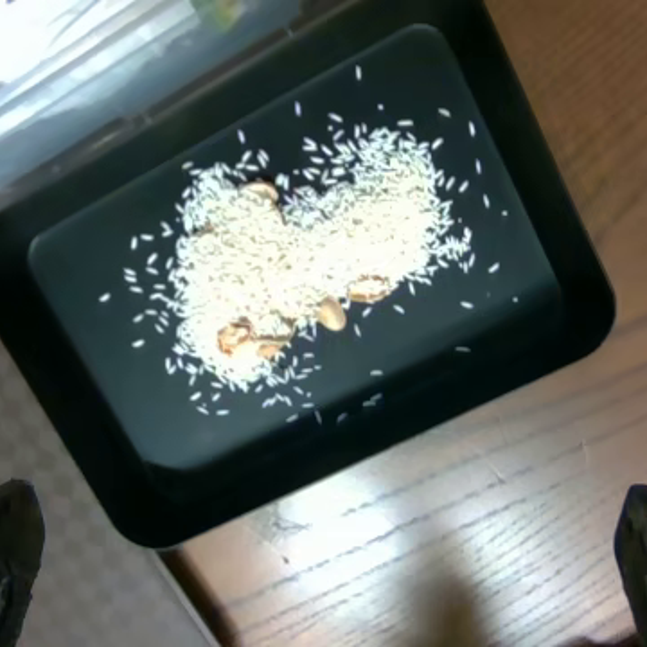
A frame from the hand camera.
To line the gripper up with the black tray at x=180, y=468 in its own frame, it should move 8.2 cm to the left and 14.4 cm down.
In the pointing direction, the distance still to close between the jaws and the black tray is 19.6 cm.
